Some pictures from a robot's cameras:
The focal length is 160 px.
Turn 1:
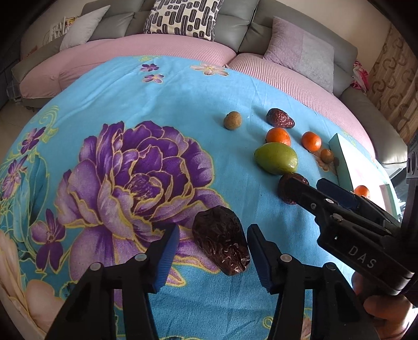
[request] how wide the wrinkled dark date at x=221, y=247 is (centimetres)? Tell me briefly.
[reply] The wrinkled dark date at x=221, y=247 is approximately 3.4 cm in width.
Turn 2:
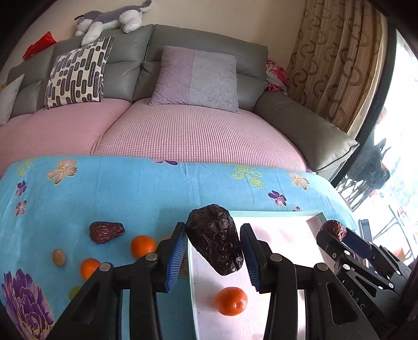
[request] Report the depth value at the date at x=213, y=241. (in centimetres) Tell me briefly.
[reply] Relative to the camera, the date at x=213, y=241 sits at a depth of 10.3 cm.
